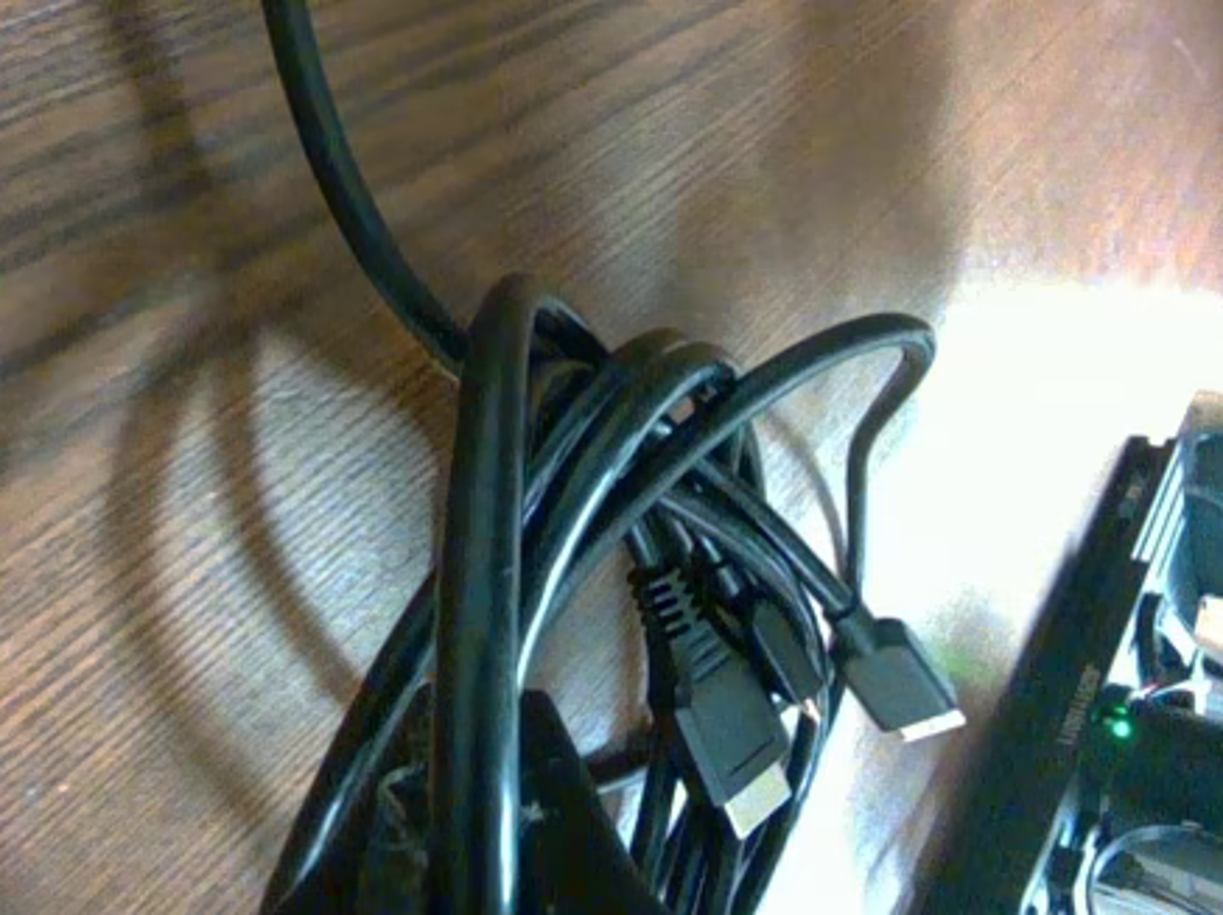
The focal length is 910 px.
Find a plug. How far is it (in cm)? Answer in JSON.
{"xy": [706, 692], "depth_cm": 16.1}
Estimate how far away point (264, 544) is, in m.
0.14
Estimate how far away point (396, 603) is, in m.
0.16
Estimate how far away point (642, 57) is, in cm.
18.9
